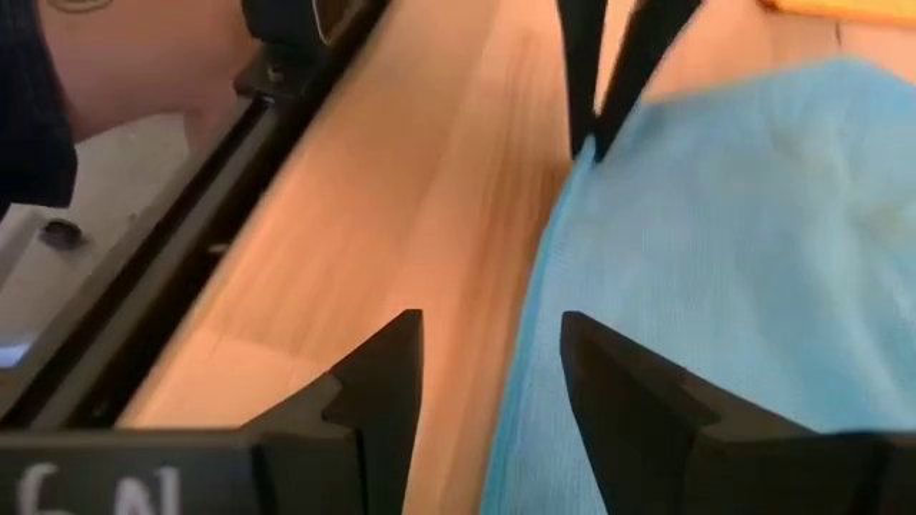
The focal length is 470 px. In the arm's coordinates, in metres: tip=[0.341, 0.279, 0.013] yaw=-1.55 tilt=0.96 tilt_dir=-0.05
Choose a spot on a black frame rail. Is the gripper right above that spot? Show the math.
Black frame rail: pixel (215, 215)
Going straight down, the gripper lands at: (485, 373)
Gap right in the image ≈ -0.083 m
Gap up in the image ≈ 0.044 m
Image right, in the arm's axes = (cos(yaw), sin(yaw)) = (cos(-1.55), sin(-1.55)) = (0.021, -1.000)
Image up, in the arm's axes = (-sin(yaw), cos(yaw)) = (1.000, 0.021)
Move = gap right · image right + gap up · image up = -0.083 · (0.021, -1.000) + 0.044 · (1.000, 0.021) = (0.042, 0.084) m
Goal = tip + move = (0.341, 0.279) + (0.042, 0.084) = (0.383, 0.363) m
Distance to move = √(0.042² + 0.084²) = 0.094 m
Lined up (within 0.02 m)? 0.094 ≥ 0.02, so no
